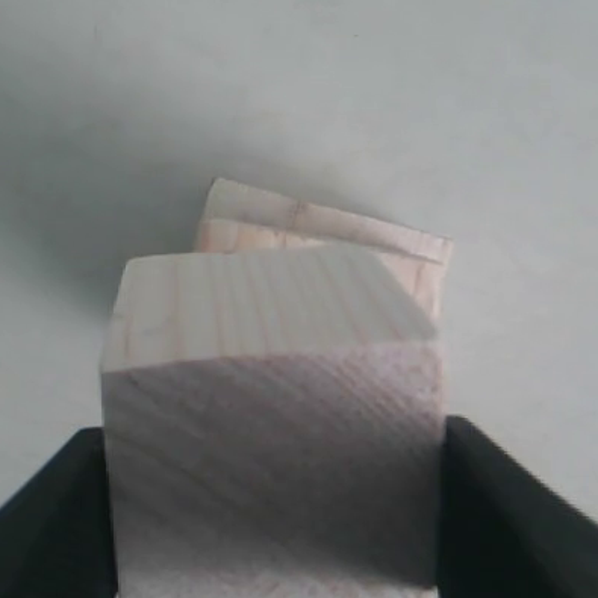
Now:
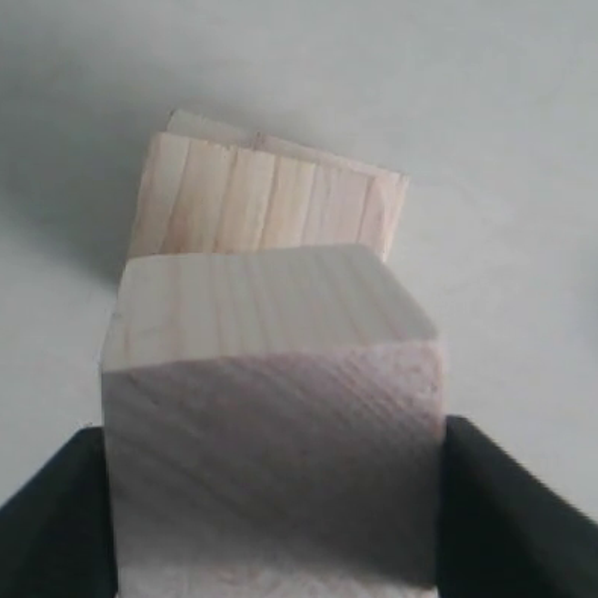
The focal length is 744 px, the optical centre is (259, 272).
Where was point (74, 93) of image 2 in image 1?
[112, 151]
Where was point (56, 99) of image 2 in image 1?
[94, 158]
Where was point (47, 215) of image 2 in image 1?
[86, 272]
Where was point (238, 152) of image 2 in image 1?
[286, 237]
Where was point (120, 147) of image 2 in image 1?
[157, 204]
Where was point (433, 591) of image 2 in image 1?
on the gripper
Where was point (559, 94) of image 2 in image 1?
[597, 143]
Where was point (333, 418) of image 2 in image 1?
moved
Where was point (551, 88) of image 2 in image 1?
[590, 138]
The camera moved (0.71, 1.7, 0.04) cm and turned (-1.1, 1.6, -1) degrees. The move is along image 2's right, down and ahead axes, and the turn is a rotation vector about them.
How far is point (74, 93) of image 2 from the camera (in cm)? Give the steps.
In image 1: (112, 151)
Lens distortion: small
Corrected for the turn = (112, 151) rotated by (1.1, -1.6, 1) degrees = (92, 133)
Shift in y = 133 - 93 = 40 px
Pixels from centre = 133 - 272 = -139 px
Depth = (focal length · move down - pixels from centre · move ahead) / shift = (744 · 1.7 - (-139) · 0.04) / 40 = (1264.8 - (-5.56)) / 40 = 1270.36 / 40 = 31.8 cm
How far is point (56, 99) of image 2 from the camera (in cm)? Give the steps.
In image 1: (94, 158)
Lens distortion: small
Corrected for the turn = (94, 158) rotated by (1.1, -1.6, 1) degrees = (74, 139)
Shift in y = 139 - 99 = 40 px
Pixels from centre = 139 - 272 = -133 px
Depth = (focal length · move down - pixels from centre · move ahead) / shift = (744 · 1.7 - (-133) · 0.04) / 40 = (1264.8 - (-5.32)) / 40 = 1270.12 / 40 = 31.8 cm
